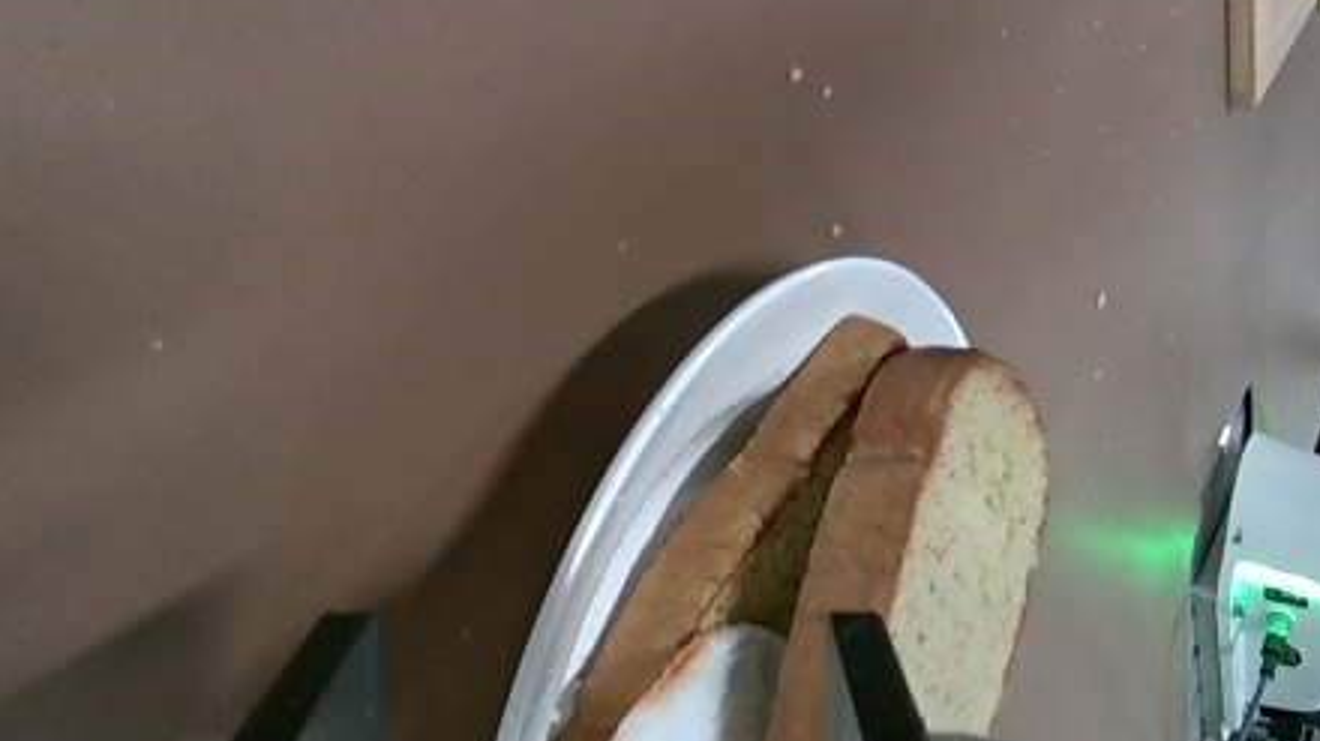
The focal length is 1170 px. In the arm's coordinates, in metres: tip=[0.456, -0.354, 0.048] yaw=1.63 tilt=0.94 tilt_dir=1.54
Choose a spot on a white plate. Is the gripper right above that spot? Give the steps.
White plate: pixel (763, 319)
Where the gripper would land: (347, 565)
Error right in the image ≈ 0.088 m
Error up in the image ≈ 0.029 m
Image right, in the arm's axes = (cos(yaw), sin(yaw)) = (cos(1.63), sin(1.63)) = (-0.059, 0.998)
Image up, in the arm's axes = (-sin(yaw), cos(yaw)) = (-0.998, -0.059)
Move = error right × image right + error up × image up = 0.088 × (-0.059, 0.998) + 0.029 × (-0.998, -0.059) = (-0.034, 0.086) m
New position = tip + move = (0.456, -0.354) + (-0.034, 0.086) = (0.422, -0.268) m
Length of the move = √((-0.034)² + 0.086²) = 0.092 m
Lined up (within 0.02 m)? 0.092 ≥ 0.02, so no
